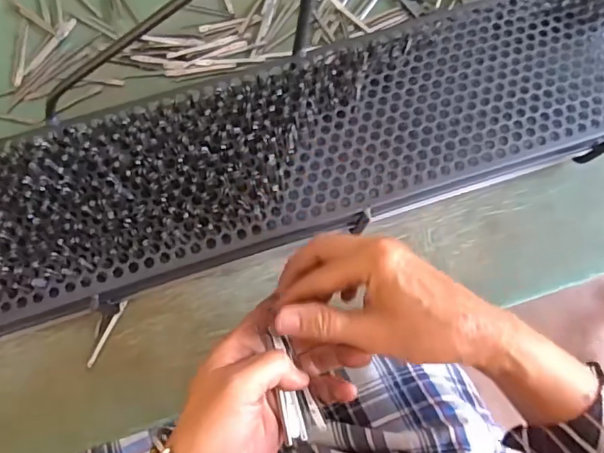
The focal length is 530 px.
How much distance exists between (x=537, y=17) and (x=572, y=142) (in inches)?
4.51

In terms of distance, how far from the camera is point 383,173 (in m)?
0.414

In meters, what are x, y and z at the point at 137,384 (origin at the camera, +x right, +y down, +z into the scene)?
(-0.135, 0.128, 0.424)

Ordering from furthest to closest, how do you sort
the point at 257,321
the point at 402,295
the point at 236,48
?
the point at 236,48, the point at 257,321, the point at 402,295

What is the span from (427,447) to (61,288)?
31.7 cm

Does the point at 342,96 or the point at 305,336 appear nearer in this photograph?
the point at 305,336

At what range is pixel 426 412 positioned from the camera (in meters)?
0.478

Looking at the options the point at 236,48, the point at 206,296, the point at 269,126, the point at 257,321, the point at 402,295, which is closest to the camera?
the point at 402,295

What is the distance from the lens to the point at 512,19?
461mm

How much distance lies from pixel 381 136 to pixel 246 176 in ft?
0.369

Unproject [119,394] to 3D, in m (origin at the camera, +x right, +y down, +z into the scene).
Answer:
(-0.148, 0.136, 0.421)

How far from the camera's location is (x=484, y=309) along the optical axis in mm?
320

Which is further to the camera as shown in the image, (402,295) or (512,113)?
(512,113)

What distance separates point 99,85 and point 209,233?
0.682 feet

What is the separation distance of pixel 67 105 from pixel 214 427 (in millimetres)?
327

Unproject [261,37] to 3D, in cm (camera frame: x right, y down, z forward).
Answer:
(-4.0, -18.6, 50.7)

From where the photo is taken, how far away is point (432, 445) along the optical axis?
1.483 feet

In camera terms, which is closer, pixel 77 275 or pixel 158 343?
pixel 77 275

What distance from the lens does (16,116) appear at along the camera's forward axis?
1.516 ft

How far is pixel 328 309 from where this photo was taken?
0.326 metres

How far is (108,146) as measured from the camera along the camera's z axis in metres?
0.384

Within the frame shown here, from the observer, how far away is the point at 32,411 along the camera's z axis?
0.411 m

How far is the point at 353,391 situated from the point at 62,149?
26.9 cm
